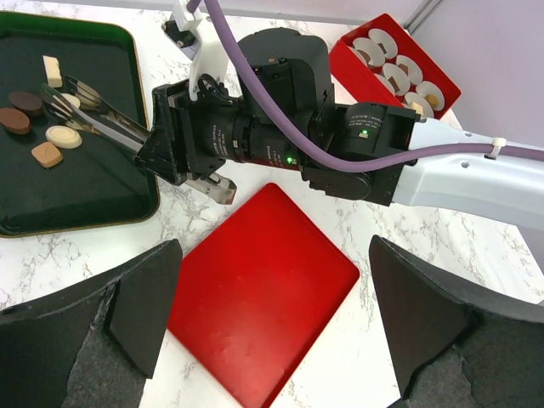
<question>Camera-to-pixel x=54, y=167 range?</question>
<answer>Its depth is about 40.5 cm.</answer>
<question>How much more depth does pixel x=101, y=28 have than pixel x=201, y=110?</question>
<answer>Just about 17.0 cm.</answer>
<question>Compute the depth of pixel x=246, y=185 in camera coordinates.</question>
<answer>50.0 cm, roughly.</answer>
